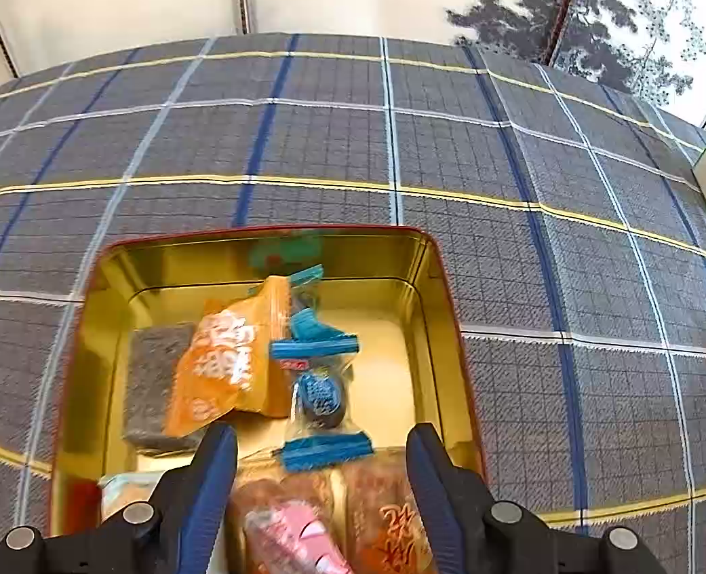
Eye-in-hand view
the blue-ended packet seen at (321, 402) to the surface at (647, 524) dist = 0.214 metres
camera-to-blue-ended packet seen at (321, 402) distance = 0.179 metres
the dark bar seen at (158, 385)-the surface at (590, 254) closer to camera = the dark bar seen at (158, 385)
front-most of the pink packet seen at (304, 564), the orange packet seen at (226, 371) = the pink packet
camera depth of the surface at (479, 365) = 0.225 metres
